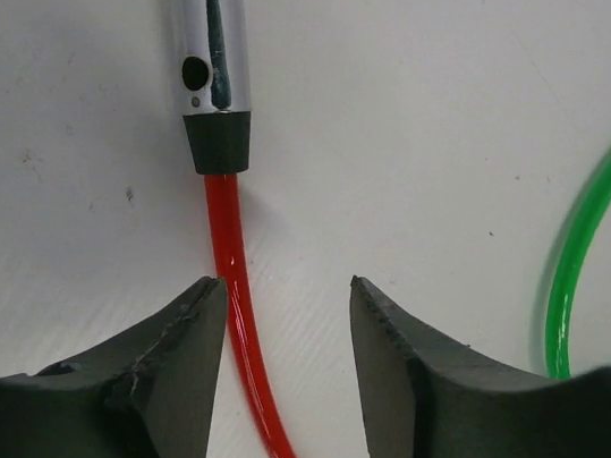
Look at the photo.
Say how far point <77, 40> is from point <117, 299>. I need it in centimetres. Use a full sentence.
From point <77, 40> to point <117, 299> it is 9.3 cm.
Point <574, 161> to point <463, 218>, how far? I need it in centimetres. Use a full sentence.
distance from point <574, 161> to point <463, 218> is roughly 9.5 cm
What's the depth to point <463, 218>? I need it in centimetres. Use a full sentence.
Along the camera's viewing axis, point <463, 218> is 24.6 cm out.
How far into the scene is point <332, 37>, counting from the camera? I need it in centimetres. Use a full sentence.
The photo places point <332, 37> at a depth of 18.7 cm.
